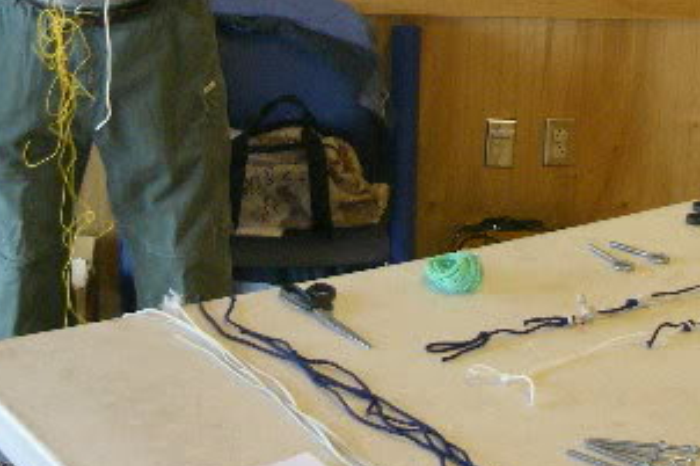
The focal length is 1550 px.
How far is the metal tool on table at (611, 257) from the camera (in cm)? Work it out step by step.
Opposite edges: (588, 245), (632, 271)
True size ~ 6.5 cm
Apparent size = sqrt((632 - 588)**2 + (271 - 245)**2) = 51 px
Depth = focal length * true size / apparent size = 1550 * 6.5 / 51 = 197.5 cm
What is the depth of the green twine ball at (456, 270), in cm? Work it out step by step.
Opposite edges: (422, 272), (483, 272)
True size ~ 7.2 cm
Apparent size = 483 - 422 = 61 px
Depth = focal length * true size / apparent size = 1550 * 7.2 / 61 = 183.0 cm
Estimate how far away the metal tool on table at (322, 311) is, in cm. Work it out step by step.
Opposite edges: (279, 287), (371, 345)
True size ~ 12.4 cm
Apparent size = sqrt((371 - 279)**2 + (345 - 287)**2) = 109 px
Depth = focal length * true size / apparent size = 1550 * 12.4 / 109 = 176.3 cm
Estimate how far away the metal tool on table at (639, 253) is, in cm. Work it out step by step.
Opposite edges: (608, 246), (671, 261)
True size ~ 8.2 cm
Apparent size = sqrt((671 - 608)**2 + (261 - 246)**2) = 65 px
Depth = focal length * true size / apparent size = 1550 * 8.2 / 65 = 195.5 cm
